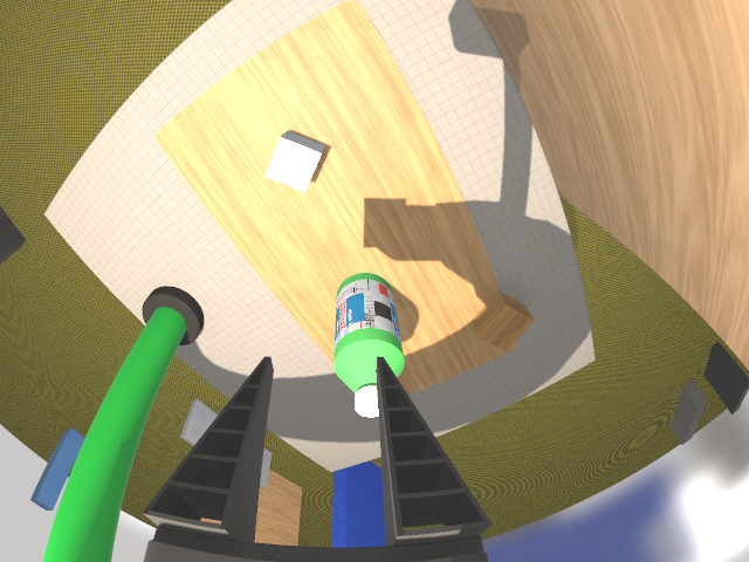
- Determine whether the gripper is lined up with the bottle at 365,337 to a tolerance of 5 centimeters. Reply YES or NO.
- NO
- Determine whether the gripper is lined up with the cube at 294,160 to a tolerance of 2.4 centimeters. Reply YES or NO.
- NO
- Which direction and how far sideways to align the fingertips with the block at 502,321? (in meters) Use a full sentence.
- The lateral offset of the block at 502,321 from the gripper fingertips is 0.210 meters to the right.
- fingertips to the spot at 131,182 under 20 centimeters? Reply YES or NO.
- NO
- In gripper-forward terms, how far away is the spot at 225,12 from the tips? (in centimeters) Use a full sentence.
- The gripper's remaining advance to be level with the spot at 225,12 is 26.8 centimeters.
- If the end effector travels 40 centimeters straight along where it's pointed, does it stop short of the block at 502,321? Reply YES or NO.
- NO
